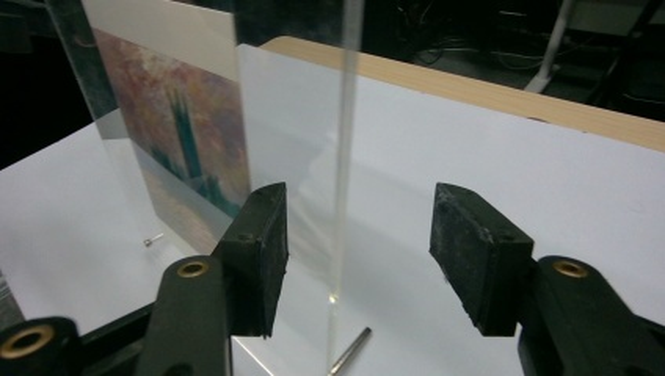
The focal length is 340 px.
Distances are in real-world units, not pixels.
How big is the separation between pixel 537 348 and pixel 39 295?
0.411 metres

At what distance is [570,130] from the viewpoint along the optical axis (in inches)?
15.19

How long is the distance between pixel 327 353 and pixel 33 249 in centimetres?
33.8

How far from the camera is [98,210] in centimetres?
39.2

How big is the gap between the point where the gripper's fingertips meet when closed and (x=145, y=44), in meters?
0.131

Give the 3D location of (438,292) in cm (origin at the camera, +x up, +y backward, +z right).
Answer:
(-8.6, -27.8, 8.7)

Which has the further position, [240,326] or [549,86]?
[549,86]

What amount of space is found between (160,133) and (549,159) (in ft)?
1.220

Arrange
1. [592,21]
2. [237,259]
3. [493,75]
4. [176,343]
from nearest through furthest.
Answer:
[176,343] → [237,259] → [592,21] → [493,75]

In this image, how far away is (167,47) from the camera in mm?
150

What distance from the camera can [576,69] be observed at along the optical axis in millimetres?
1612

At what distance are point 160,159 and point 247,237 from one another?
165mm

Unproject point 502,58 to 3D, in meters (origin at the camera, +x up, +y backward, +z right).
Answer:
(0.674, -1.773, 0.893)

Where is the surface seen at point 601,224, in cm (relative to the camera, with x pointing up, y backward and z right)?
(-3.3, -30.2, 24.1)

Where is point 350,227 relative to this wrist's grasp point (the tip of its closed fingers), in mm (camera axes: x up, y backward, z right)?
(-33, -222, 9)

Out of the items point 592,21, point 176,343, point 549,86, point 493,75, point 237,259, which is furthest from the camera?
point 493,75

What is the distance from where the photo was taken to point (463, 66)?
1.773m

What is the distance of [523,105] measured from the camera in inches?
18.51

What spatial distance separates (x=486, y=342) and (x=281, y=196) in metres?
0.229

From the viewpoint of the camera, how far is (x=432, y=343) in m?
0.252

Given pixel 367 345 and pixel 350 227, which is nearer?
pixel 367 345

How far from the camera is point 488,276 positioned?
0.072 m

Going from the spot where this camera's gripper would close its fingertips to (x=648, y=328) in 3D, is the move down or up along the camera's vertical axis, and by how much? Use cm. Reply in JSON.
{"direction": "down", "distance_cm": 1.7}

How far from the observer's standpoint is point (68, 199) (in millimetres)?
411

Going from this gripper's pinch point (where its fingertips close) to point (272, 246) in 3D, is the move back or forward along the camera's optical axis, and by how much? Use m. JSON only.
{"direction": "back", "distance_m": 0.033}

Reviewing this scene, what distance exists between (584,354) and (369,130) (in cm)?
40.0

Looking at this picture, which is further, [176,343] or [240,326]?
[240,326]
